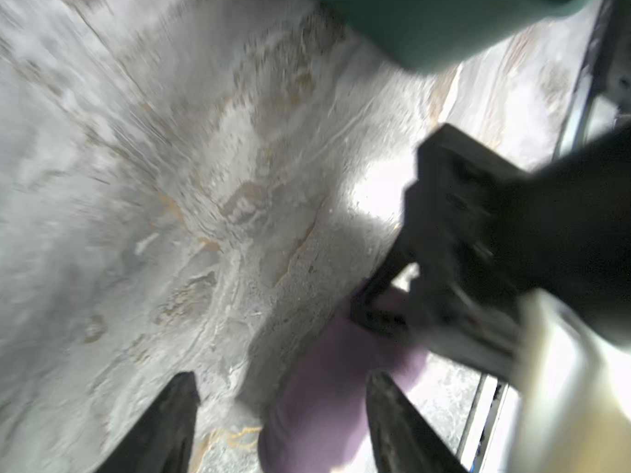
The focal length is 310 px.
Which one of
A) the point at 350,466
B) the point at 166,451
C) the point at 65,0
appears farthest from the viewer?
the point at 350,466

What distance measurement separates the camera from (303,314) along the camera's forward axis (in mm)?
202

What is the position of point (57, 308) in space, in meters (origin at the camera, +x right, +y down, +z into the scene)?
(-0.143, 0.037, 0.161)

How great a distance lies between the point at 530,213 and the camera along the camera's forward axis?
9.9 centimetres

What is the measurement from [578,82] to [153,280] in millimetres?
345

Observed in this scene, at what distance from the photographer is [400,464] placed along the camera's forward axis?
0.259 feet

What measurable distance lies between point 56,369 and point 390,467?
17.9cm

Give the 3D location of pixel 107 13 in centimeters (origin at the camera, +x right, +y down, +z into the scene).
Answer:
(-12.3, -12.3, 16.4)

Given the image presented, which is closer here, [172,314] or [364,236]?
[172,314]

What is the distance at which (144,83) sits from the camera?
0.171 meters

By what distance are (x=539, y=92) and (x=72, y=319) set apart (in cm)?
35.3

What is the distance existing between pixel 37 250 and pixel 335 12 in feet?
0.748

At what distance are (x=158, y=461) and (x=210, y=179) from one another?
146 mm

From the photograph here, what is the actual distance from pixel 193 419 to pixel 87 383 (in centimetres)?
12.5

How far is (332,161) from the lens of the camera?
206mm

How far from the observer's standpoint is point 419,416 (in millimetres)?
82

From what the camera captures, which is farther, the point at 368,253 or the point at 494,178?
the point at 368,253

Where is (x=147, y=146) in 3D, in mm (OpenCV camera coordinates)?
(-100, -50, 172)

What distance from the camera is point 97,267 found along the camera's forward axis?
16.6 centimetres

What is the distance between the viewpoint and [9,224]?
15.3cm

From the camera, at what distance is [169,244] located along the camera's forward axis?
0.177 meters

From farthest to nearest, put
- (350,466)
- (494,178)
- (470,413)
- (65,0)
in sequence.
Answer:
(470,413)
(350,466)
(65,0)
(494,178)

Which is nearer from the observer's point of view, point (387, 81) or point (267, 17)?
point (267, 17)
